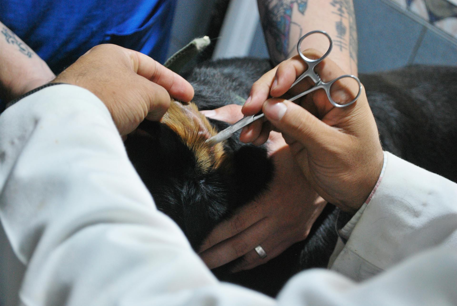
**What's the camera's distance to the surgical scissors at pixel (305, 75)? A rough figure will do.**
39 cm

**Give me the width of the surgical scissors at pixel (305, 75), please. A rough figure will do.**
6 cm

